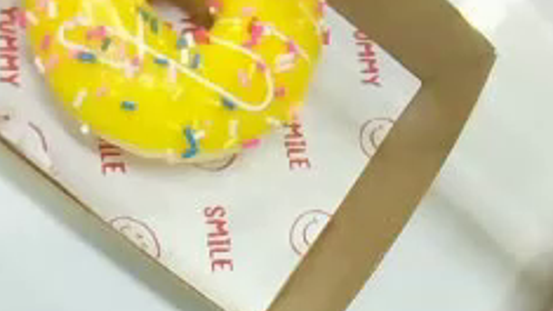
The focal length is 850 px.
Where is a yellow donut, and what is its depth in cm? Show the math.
Location: (163, 90)
Endpoints: (24, 15), (321, 15)
Size in the image = 321 - 24 = 297 px
True size: about 8.8 cm
Depth = focal length * true size / size in the image = 850 * 8.8 / 297 = 25.2 cm
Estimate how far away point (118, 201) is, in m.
0.255
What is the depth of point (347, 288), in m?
0.241
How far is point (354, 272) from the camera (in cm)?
24.3
